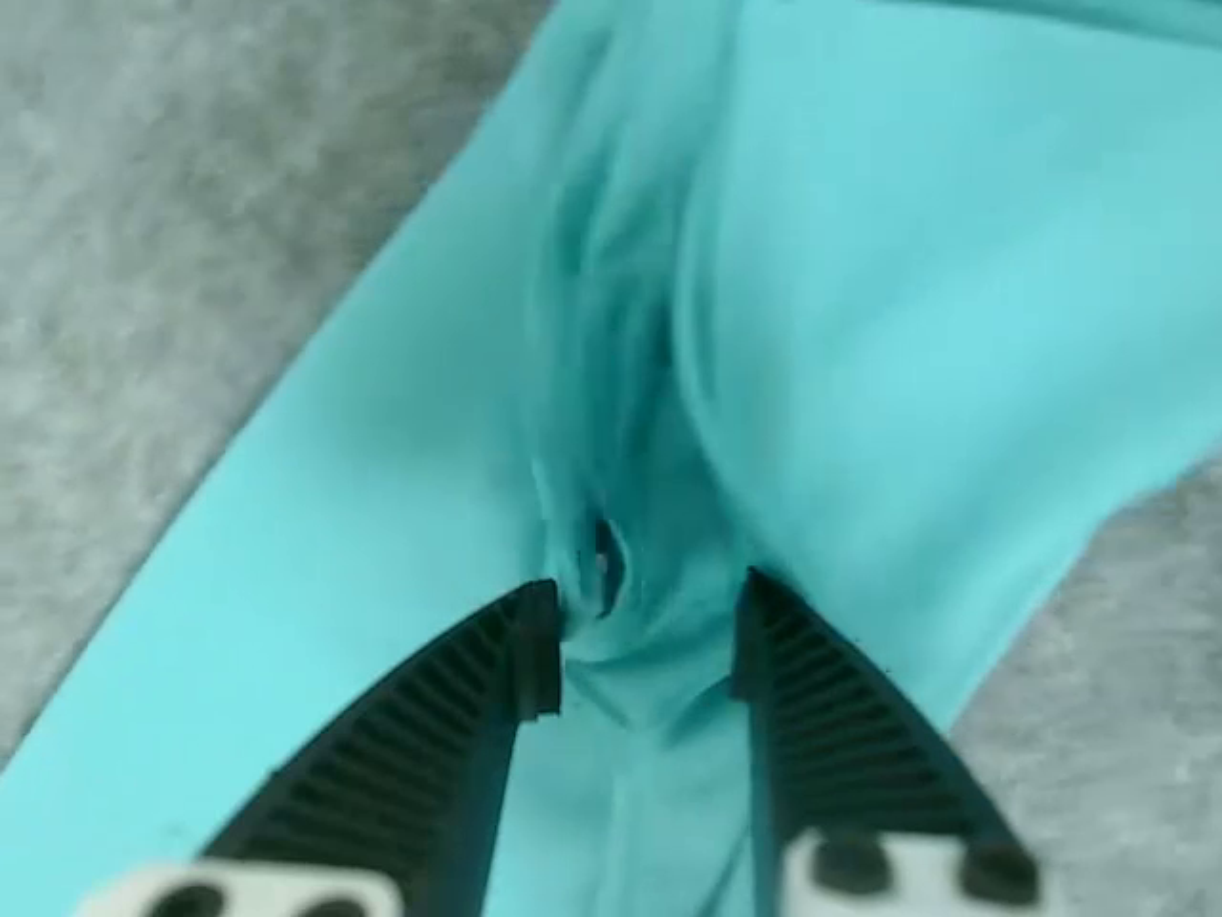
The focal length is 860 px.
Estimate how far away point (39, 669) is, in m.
0.173
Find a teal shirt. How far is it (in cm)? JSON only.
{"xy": [919, 323], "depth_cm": 12.4}
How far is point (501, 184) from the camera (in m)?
0.138
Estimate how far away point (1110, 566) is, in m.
0.144
